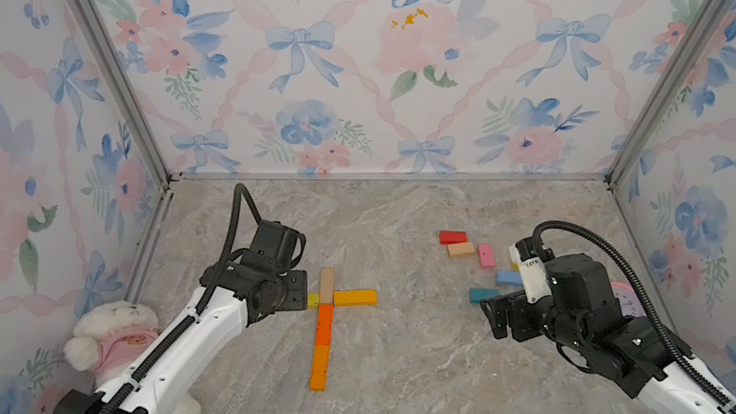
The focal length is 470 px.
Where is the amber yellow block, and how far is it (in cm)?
(340, 299), 98.9 cm
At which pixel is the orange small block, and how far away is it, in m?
(319, 373), 0.896 m
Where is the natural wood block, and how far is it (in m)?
(327, 280), 1.017 m
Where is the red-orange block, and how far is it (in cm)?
(324, 322), 96.7 cm
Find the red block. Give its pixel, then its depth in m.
(446, 237), 1.113 m
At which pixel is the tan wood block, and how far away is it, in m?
(456, 249), 1.072 m
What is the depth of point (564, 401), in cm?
87.3
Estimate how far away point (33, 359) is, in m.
0.77
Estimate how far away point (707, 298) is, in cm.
93.7
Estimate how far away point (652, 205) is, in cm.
111.3
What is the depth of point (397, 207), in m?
1.17
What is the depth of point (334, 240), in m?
1.10
